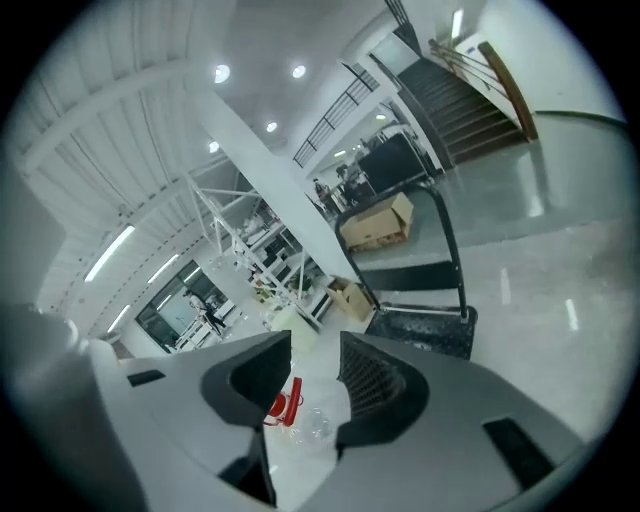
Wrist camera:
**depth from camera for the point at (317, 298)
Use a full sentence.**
From where the picture was taken, the point at (317, 298) is about 1.60 metres away.

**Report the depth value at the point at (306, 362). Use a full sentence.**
Measured from the camera, the point at (306, 362) is 1.19 metres away.

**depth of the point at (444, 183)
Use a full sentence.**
The photo places the point at (444, 183) at a depth of 1.42 metres.

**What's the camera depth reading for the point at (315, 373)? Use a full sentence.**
Relative to the camera, the point at (315, 373) sits at a depth of 1.04 metres.

